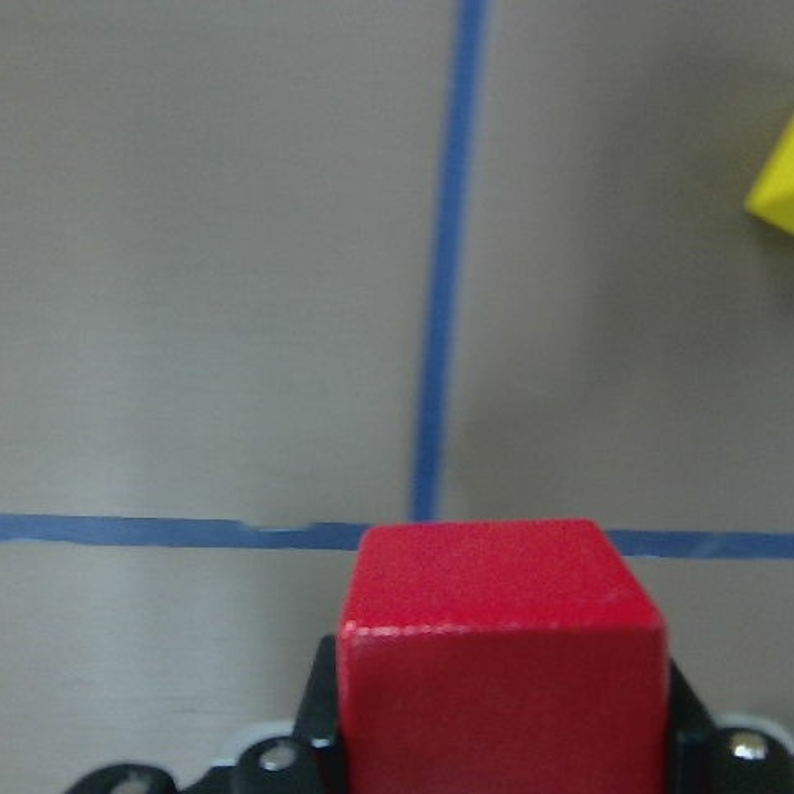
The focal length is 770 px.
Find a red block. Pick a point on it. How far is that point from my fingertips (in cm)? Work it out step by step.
Where the fingertips would meet: at (485, 675), depth ≈ 16.0 cm
Red block: at (505, 645), depth ≈ 11.3 cm
Ahead = object depth - fingertip depth = 11.3 - 16.0 = -4.7 cm
Right of the fingertips ≈ -0.1 cm
Down from the fingertips ≈ -2.1 cm
Total distance = sqrt(ahead^2 + right^2 + down^2) = sqrt((-4.7)^2 + (-0.1)^2 + (-2.1)^2) = 5.1 cm
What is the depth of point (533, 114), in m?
0.26
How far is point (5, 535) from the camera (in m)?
0.26
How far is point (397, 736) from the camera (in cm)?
11.3
